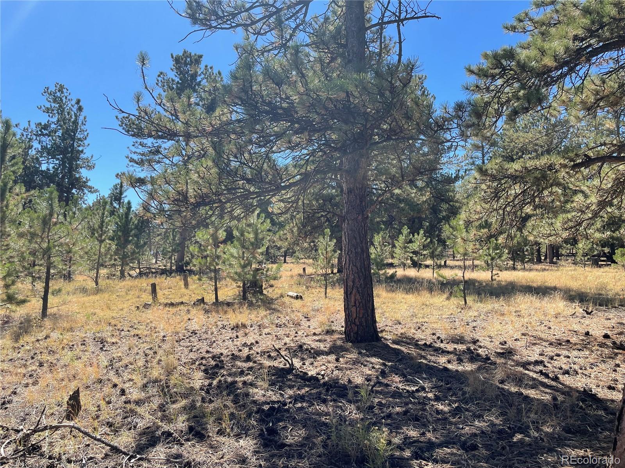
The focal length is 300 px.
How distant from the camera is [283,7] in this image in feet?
17.0

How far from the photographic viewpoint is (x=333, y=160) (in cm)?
499

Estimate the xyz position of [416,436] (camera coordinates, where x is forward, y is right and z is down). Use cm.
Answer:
(281, 97, 190)

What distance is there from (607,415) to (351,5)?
6746 mm

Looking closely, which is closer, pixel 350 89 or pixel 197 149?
pixel 350 89

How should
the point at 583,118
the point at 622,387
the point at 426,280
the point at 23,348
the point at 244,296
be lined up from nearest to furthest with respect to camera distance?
the point at 622,387 → the point at 583,118 → the point at 23,348 → the point at 244,296 → the point at 426,280

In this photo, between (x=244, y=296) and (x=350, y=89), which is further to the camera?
(x=244, y=296)

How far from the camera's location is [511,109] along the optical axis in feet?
15.0

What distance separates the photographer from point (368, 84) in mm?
3764

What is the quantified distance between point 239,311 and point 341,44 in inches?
287

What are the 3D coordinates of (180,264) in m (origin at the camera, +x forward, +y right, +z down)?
(22.77, -9.97, 2.29)

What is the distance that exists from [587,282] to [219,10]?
662 inches

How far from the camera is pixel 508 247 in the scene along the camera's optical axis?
5.79 metres

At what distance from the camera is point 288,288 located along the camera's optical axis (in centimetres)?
1486

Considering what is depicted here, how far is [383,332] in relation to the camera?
636 cm

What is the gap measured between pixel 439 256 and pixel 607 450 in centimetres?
1723

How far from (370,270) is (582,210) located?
384cm

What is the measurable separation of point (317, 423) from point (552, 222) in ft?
18.9

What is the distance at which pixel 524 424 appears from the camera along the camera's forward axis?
2955mm

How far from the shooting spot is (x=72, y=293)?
14094 mm

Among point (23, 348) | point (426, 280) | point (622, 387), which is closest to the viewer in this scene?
point (622, 387)

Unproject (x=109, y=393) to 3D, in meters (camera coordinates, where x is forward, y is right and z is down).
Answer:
(3.89, -2.62, 2.06)
